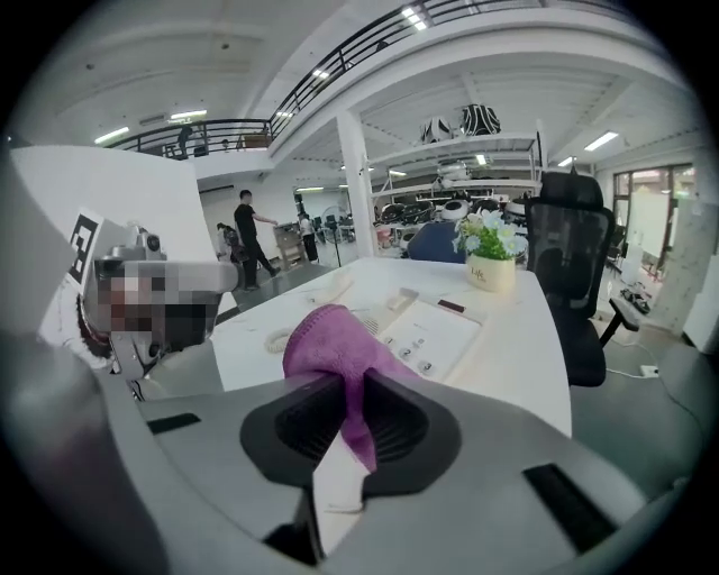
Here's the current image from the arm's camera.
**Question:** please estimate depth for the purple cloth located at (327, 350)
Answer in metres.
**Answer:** 0.102 meters from the camera.

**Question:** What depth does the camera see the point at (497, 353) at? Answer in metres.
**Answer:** I'd estimate 0.200 meters.

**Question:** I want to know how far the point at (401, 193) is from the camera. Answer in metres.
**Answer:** Its depth is about 1.978 meters.

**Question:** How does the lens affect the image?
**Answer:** The wide fisheye lens bends straight lines and leaves the corners dark.

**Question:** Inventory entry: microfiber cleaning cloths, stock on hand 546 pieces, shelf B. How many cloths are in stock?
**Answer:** 546 pieces

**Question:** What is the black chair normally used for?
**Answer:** It is normally used for sitting on, such as at a desk.

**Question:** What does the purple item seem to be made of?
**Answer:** Soft fabric

